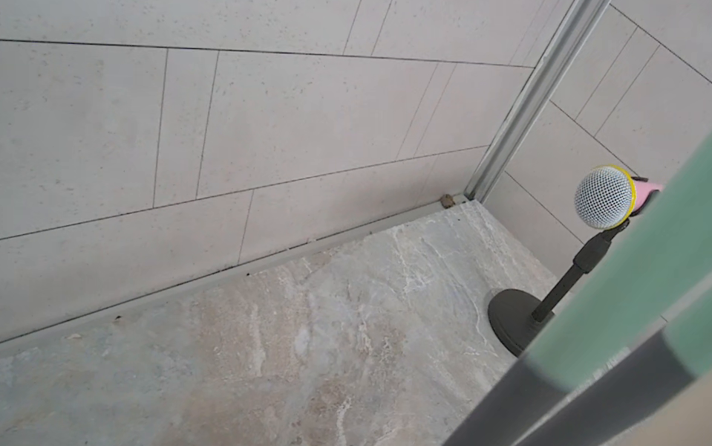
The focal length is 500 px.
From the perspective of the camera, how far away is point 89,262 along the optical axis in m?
0.409

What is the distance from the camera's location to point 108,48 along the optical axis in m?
0.333

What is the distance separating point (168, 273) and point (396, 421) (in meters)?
0.238

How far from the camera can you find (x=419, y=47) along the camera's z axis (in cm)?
52.0

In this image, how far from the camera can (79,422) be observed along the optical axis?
34.4cm

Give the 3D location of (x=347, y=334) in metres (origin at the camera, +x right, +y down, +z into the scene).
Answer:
(-0.008, 0.104, 0.483)

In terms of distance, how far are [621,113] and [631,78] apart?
0.138 feet

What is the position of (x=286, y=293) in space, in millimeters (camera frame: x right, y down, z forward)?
(-66, 67, 494)

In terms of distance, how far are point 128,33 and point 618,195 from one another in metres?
0.367

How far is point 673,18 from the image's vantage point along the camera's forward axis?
24.72 inches

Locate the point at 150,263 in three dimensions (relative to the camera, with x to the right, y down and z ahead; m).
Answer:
(-0.171, 0.036, 0.450)

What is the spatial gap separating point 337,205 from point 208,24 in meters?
0.258

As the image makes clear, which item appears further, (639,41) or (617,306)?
(639,41)

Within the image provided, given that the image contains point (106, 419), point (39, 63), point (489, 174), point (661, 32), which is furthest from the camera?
point (489, 174)

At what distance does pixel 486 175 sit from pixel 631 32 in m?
0.263

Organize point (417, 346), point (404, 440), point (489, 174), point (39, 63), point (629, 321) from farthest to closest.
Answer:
point (489, 174), point (417, 346), point (404, 440), point (39, 63), point (629, 321)

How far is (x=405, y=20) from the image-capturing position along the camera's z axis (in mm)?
484

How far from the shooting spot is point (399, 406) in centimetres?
44.0

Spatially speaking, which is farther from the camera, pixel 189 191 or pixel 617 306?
pixel 189 191

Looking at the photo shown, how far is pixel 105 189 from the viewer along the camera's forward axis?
386 millimetres

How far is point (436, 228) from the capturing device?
0.677m

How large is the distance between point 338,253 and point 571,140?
1.317 feet

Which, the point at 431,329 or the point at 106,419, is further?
the point at 431,329
